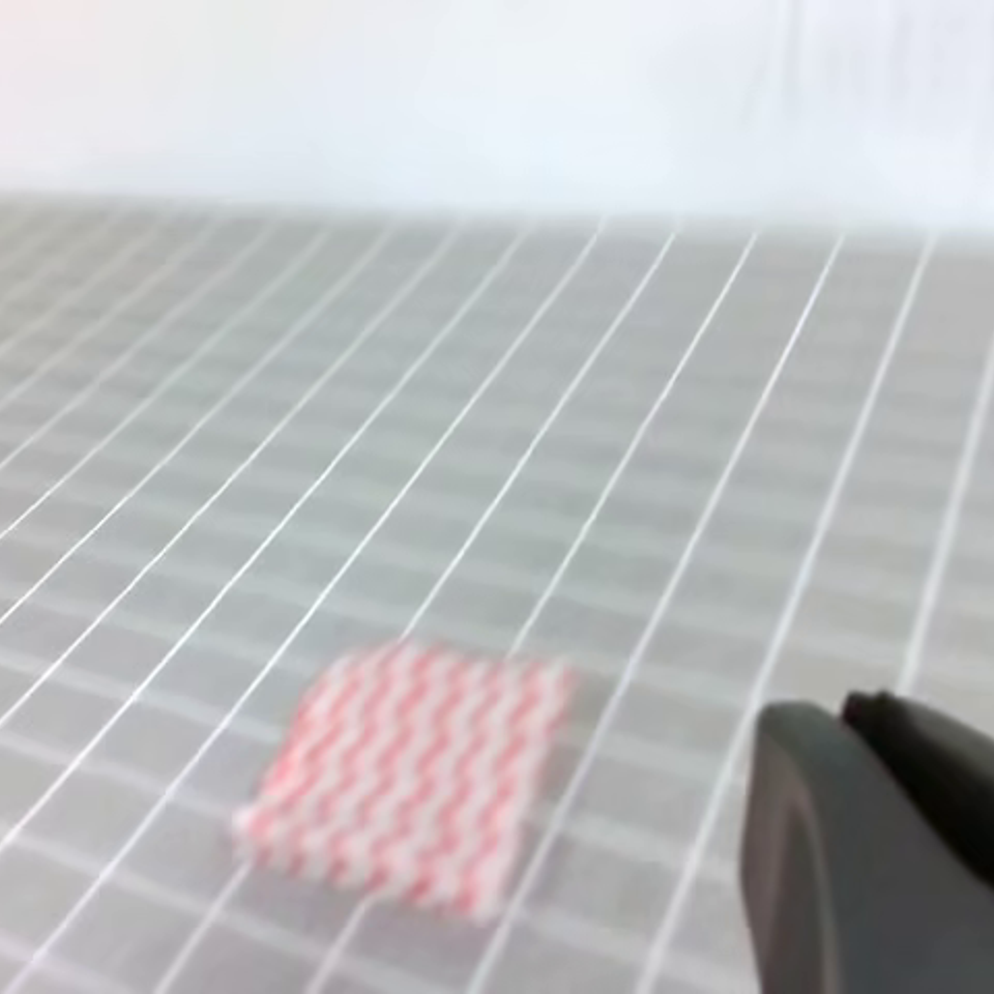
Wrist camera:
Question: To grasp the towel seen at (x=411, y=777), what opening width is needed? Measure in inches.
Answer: Something like 4.1 inches.

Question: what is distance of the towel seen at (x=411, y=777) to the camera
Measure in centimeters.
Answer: That's 47.6 centimeters.

